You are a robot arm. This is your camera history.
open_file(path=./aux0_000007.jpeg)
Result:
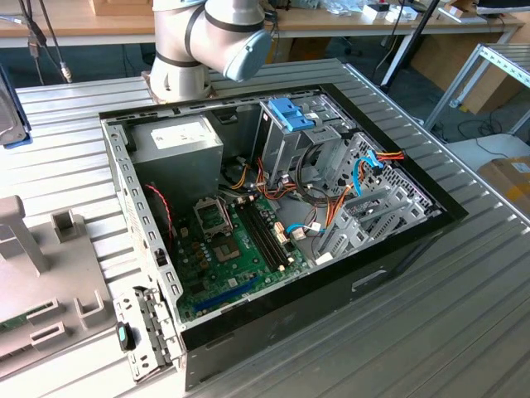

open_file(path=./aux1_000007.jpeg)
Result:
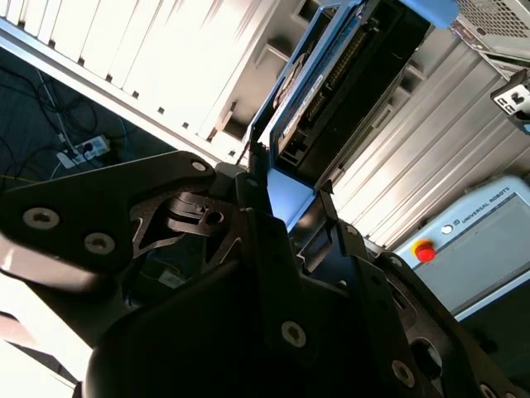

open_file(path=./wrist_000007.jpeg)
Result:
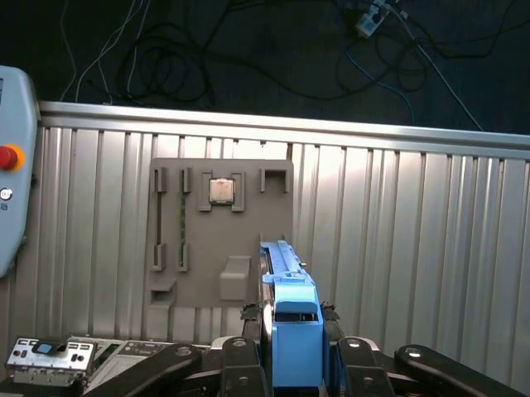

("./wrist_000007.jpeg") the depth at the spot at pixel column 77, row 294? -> I'd say 48.4 cm.
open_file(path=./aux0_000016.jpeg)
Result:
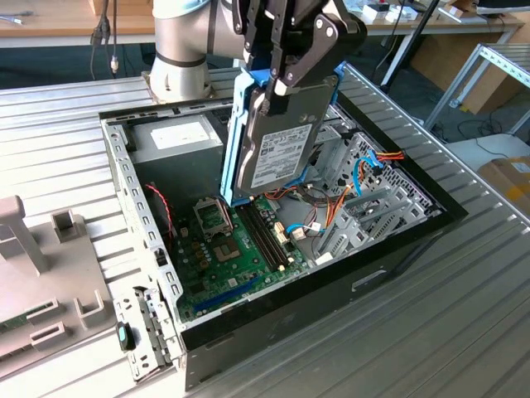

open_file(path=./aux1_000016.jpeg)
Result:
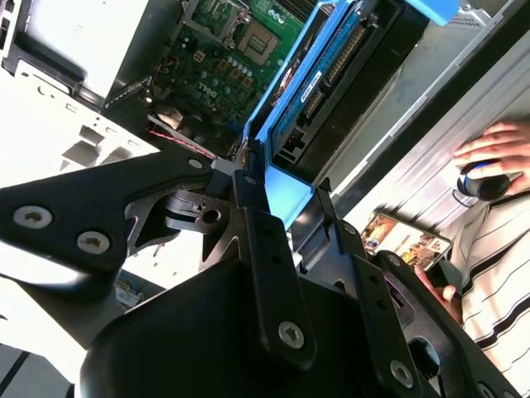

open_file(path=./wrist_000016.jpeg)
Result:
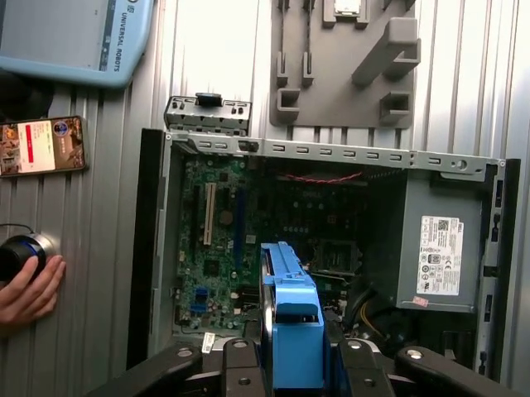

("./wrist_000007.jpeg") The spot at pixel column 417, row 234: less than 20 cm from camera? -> no
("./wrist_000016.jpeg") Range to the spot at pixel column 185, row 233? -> Estimated at 46.0 cm.
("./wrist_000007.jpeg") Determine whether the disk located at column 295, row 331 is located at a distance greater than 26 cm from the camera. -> no
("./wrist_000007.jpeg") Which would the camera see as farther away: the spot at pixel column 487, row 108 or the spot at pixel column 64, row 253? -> That would be the spot at pixel column 487, row 108.
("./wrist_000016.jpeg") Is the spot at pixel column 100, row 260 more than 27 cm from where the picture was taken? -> yes
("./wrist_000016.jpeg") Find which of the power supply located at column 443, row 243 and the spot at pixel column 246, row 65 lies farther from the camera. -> Probably the spot at pixel column 246, row 65.
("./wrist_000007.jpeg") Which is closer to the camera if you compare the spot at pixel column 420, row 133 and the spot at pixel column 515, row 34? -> The spot at pixel column 420, row 133 is closest.
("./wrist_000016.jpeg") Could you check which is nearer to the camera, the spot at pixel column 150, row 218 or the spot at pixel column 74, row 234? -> That would be the spot at pixel column 150, row 218.
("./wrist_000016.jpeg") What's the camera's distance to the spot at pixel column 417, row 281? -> 32.3 cm or so.
